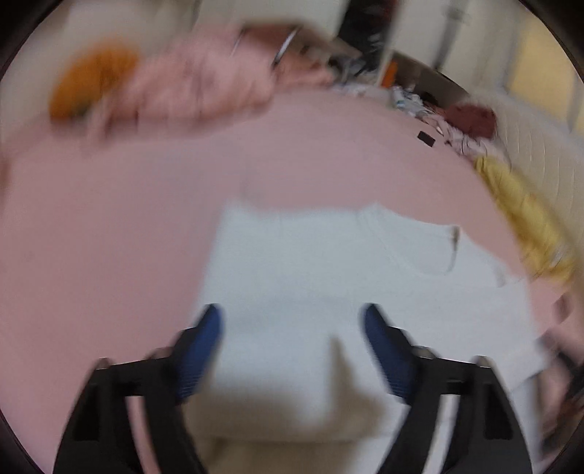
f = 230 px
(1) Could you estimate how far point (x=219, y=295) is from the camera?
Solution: 142 millimetres
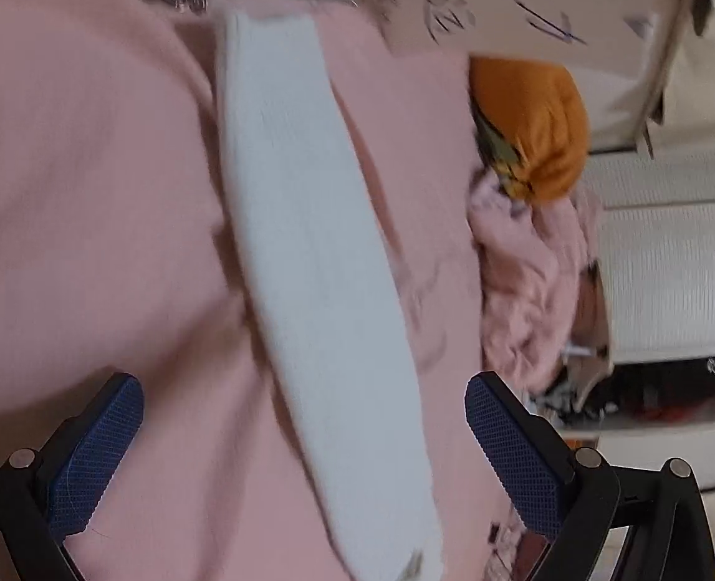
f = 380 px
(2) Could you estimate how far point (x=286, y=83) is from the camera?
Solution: 178 millimetres
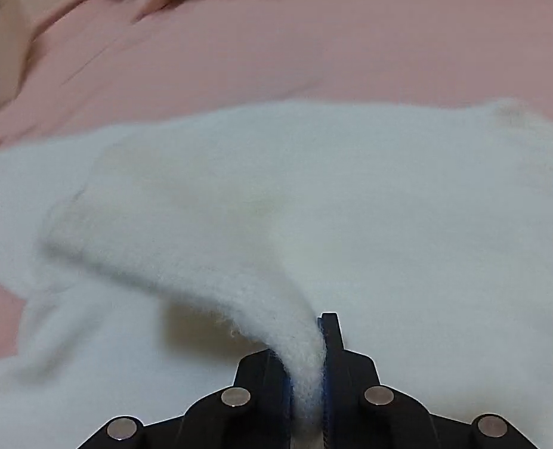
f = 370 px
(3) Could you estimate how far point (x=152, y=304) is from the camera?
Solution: 159 millimetres
